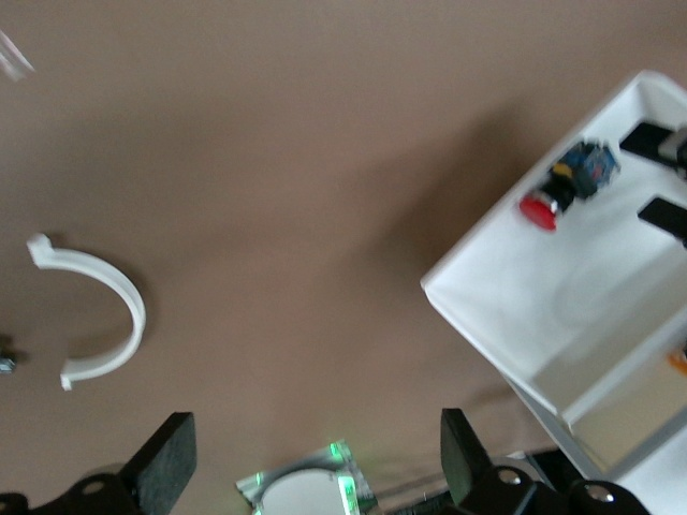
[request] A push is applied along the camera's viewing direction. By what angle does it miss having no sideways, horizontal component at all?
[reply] 31 deg.
